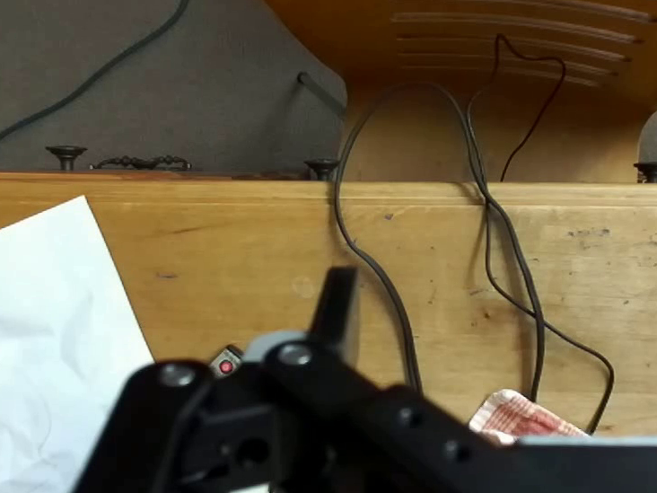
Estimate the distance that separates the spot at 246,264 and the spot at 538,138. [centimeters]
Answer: 34.8 cm
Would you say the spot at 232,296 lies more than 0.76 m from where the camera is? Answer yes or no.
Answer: No
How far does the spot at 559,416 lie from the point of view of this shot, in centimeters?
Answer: 44.3 cm
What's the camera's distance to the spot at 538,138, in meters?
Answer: 0.646 m
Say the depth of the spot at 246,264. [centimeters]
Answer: 46.0 cm
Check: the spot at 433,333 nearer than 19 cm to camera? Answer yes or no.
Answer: No
